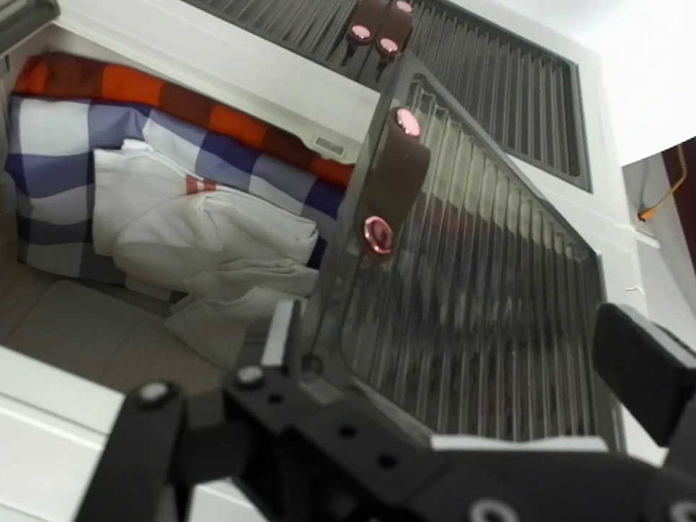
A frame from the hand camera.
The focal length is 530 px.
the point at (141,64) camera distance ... 36.2 cm
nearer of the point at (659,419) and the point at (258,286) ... the point at (659,419)
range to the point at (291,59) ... 36.9 cm
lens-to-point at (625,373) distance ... 14.5 cm
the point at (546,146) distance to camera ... 41.7 cm
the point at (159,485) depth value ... 8.4 cm
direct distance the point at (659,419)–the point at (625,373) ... 1.6 cm
